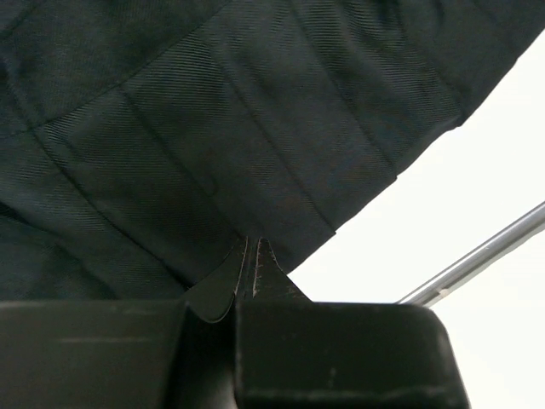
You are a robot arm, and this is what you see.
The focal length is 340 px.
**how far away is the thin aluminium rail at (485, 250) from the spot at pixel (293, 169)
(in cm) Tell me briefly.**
Best guess: 23.2 cm.

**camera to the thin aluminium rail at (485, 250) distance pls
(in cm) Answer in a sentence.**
I'd estimate 30.0 cm.

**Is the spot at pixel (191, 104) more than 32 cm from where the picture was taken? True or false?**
false

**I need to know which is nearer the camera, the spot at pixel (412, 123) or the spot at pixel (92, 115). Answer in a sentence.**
I'd say the spot at pixel (92, 115).

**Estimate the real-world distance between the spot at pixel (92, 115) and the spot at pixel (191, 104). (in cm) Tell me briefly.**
About 4.0 cm.

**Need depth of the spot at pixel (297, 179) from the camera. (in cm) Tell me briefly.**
Somewhere near 17.6 cm.

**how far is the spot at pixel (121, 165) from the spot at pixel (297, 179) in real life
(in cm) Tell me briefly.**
8.6 cm

